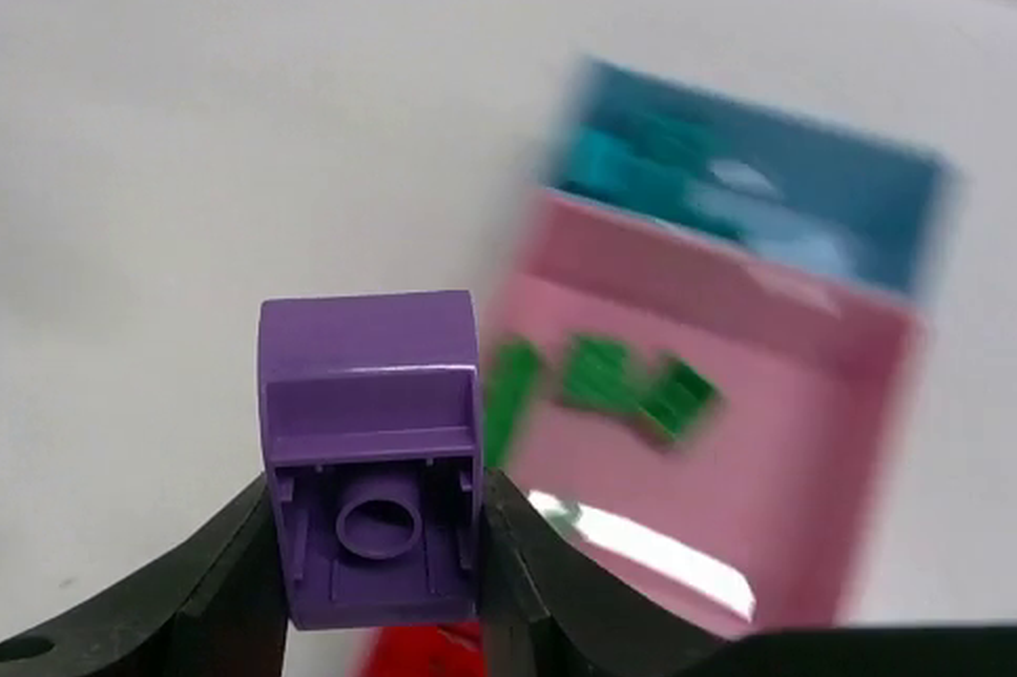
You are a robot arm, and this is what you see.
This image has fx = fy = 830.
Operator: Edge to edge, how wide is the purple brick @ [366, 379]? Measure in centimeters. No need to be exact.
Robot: 3 centimeters
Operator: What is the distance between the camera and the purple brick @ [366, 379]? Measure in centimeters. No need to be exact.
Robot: 11 centimeters
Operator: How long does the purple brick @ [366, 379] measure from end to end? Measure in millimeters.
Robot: 53 millimeters
